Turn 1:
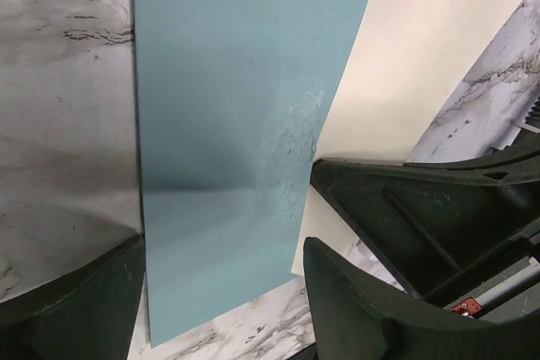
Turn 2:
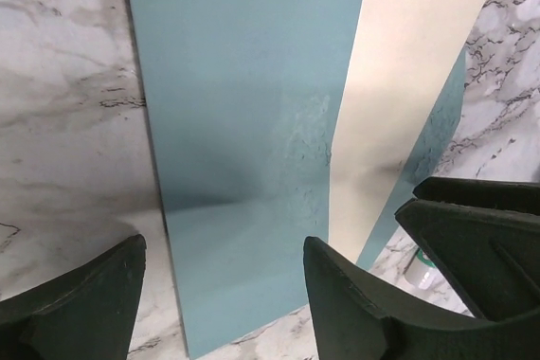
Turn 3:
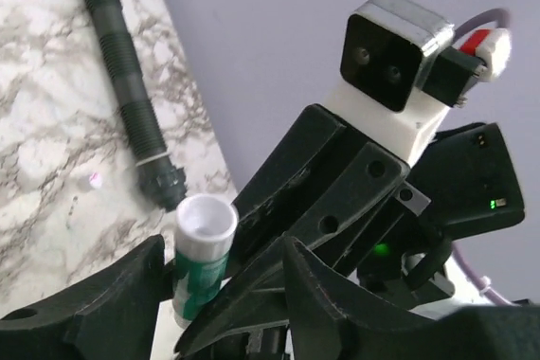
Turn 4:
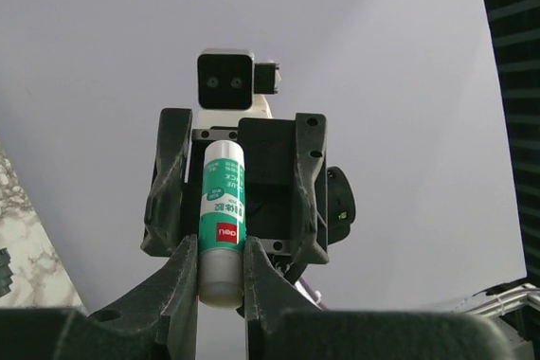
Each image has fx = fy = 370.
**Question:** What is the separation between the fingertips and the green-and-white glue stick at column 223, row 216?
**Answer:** 1.2 centimetres.

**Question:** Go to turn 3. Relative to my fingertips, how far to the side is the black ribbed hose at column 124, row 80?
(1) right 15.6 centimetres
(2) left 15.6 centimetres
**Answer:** (2)

